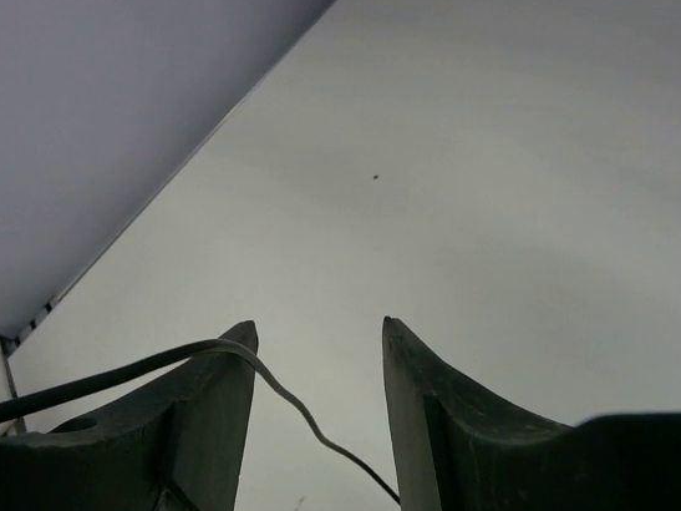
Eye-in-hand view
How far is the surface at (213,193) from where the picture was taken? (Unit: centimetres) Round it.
56
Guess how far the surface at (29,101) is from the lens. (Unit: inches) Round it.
22
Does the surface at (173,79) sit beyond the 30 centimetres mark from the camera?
yes
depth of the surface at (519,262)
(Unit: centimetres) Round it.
34
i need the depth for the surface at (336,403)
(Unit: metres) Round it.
0.35
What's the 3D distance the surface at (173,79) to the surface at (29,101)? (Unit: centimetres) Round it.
17
